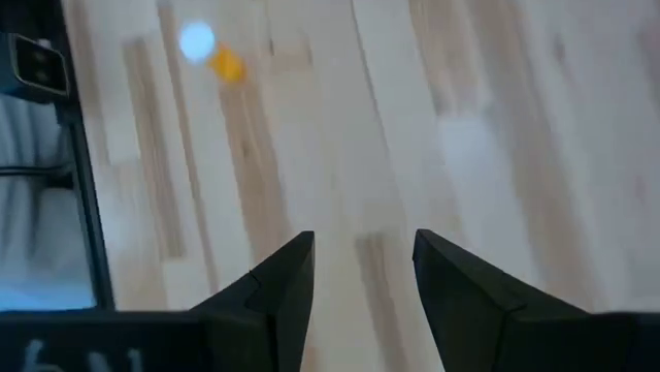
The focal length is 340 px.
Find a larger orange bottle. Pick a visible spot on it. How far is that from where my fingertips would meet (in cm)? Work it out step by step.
Where the fingertips would meet: at (366, 245), depth ≈ 10.9 cm
Larger orange bottle: at (211, 52), depth ≈ 23.8 cm
Forward = object depth - fingertip depth = 23.8 - 10.9 = 12.9 cm
Right of the fingertips ≈ -9.8 cm
Down from the fingertips ≈ -11.6 cm
Total distance = sqrt(forward^2 + right^2 + down^2) = sqrt(12.9^2 + (-9.8)^2 + (-11.6)^2) = 19.9 cm
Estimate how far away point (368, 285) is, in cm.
26.8
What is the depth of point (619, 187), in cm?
24.2
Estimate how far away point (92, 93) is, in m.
0.317
